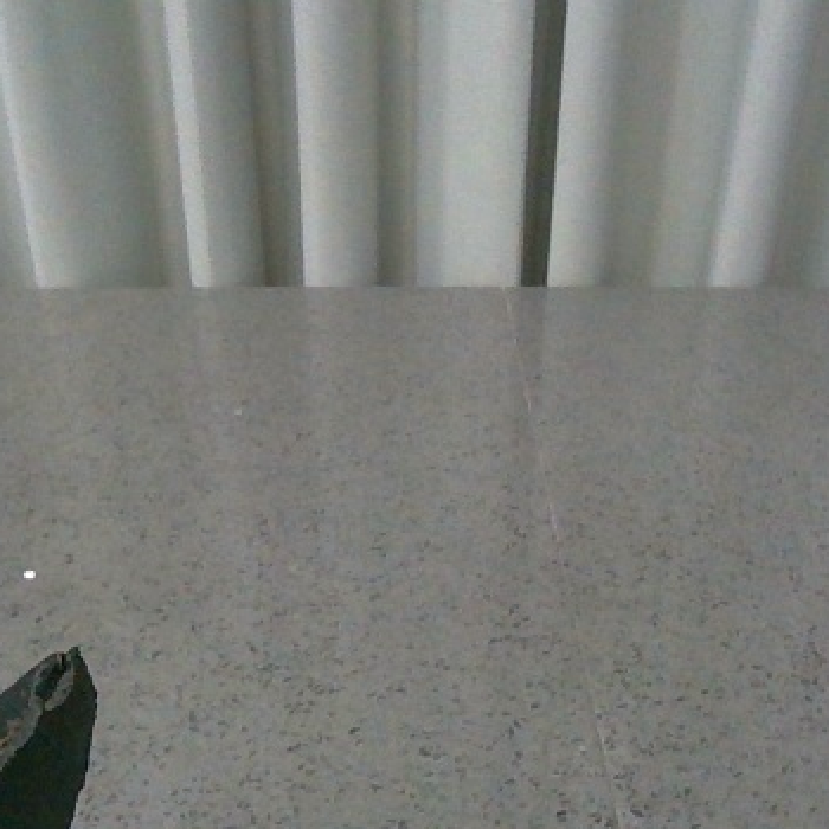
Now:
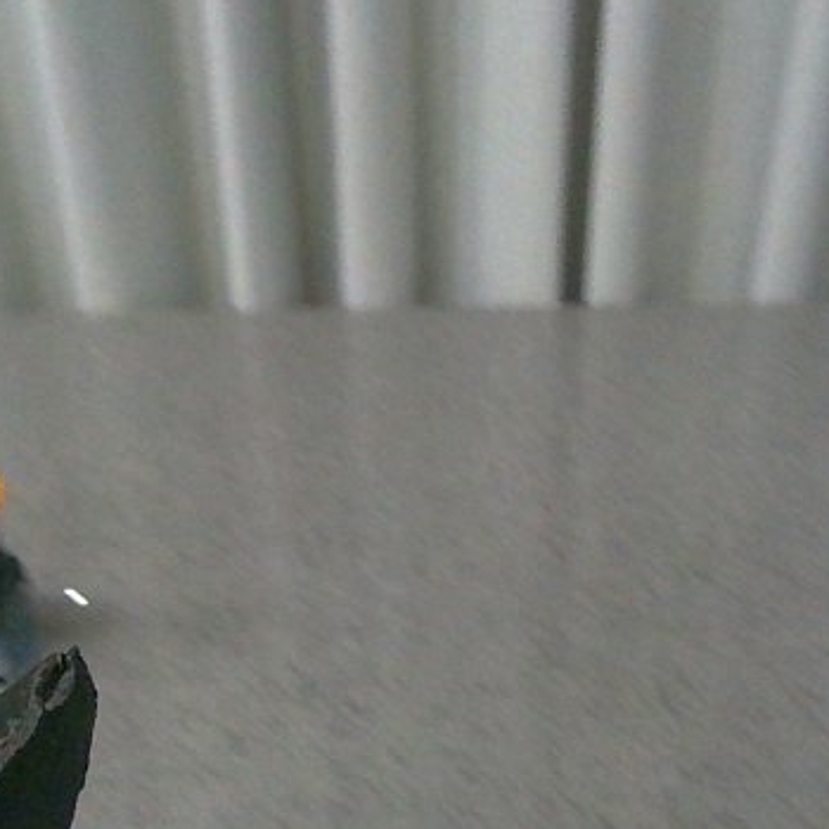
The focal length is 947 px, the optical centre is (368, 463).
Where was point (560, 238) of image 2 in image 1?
[522, 220]
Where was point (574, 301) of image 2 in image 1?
[535, 285]
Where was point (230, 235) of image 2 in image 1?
[190, 211]
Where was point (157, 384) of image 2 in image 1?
[113, 361]
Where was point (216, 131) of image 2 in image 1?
[176, 104]
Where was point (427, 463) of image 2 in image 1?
[387, 442]
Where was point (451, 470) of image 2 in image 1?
[411, 449]
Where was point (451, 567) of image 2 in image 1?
[410, 545]
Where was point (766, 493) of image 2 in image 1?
[723, 474]
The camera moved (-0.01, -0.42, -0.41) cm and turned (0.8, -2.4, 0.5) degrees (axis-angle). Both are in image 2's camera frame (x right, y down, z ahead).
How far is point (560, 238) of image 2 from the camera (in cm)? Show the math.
Same point in image 1: (522, 220)
Lens distortion: small
Without the rotation = (522, 220) rotated by (-0.8, 2.4, -0.5) degrees = (560, 231)
Disparity in y = 231 - 238 = -7 px, too small to triangulate
Depth: about 65.4 cm
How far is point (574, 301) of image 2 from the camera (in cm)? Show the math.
Same point in image 1: (535, 285)
Lens distortion: small
Without the rotation = (535, 285) rotated by (-0.8, 2.4, -0.5) degrees = (574, 296)
Disparity in y = 296 - 301 = -5 px, too small to triangulate
Depth: about 68.0 cm
